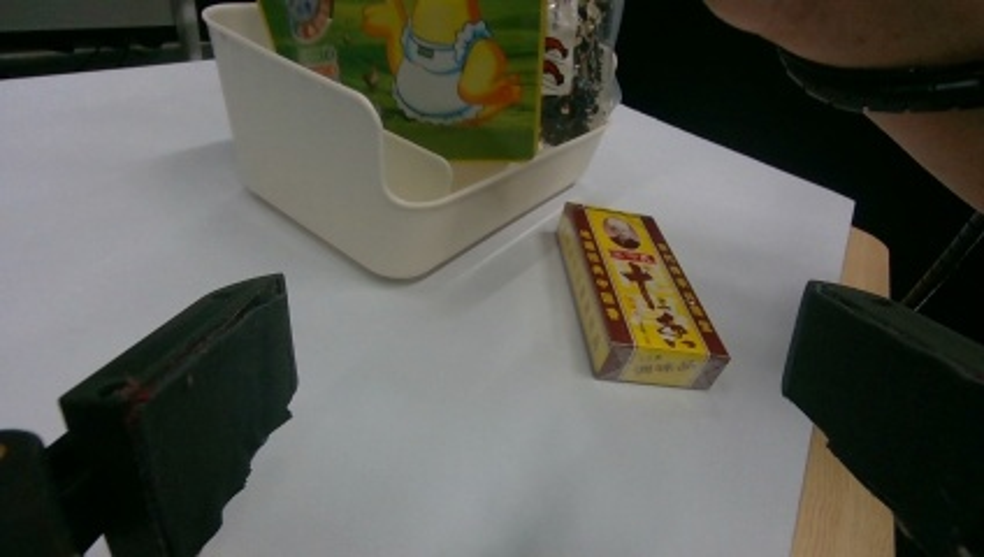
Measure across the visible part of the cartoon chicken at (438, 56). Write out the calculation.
Physical size ≈ 5.0 cm
Edges: (395, 77), (490, 33)
Apparent size = √((490 - 395)² + (77 - 33)²) = 105 px
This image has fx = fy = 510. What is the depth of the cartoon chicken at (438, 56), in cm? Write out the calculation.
Distance from the camera = focal length × physical size / apparent size = 510 × 5.0 / 105 = 24.3 cm
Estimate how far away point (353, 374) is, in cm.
20.2
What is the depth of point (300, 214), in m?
0.26
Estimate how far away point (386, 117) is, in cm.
25.5
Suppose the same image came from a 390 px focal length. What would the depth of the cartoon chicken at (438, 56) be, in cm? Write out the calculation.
Distance from the camera = focal length × physical size / apparent size = 390 × 5.0 / 105 = 18.6 cm
